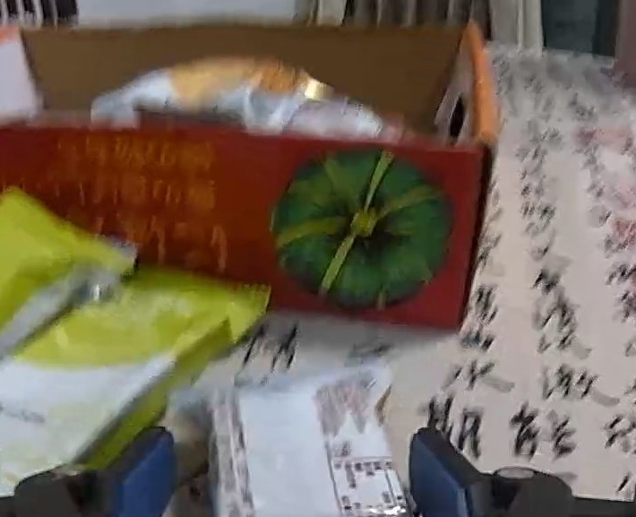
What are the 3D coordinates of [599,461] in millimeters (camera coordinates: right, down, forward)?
(82, 58, 174)

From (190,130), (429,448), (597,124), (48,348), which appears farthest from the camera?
(597,124)

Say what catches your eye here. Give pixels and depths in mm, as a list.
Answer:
- open red cardboard box [147, 198]: 224 mm
- white printed snack packet [308, 489]: 121 mm

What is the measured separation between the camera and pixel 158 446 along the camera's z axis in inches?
4.50

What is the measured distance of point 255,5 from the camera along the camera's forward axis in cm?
191.5

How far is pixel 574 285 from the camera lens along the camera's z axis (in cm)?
25.9

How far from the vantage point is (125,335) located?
0.184 m

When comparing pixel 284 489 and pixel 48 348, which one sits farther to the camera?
pixel 48 348

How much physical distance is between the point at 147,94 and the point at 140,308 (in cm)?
8.2

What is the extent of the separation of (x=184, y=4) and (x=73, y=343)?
1.903 metres

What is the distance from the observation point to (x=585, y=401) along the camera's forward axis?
0.198 metres

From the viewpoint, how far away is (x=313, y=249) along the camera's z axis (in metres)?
0.222

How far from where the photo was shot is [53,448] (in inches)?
5.41

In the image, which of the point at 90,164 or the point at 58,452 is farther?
the point at 90,164

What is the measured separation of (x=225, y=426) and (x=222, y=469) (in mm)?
11

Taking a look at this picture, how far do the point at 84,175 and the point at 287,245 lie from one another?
76 millimetres

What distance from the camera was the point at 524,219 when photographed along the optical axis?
1.028ft

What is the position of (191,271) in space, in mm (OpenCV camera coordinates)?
(-45, 4, 237)
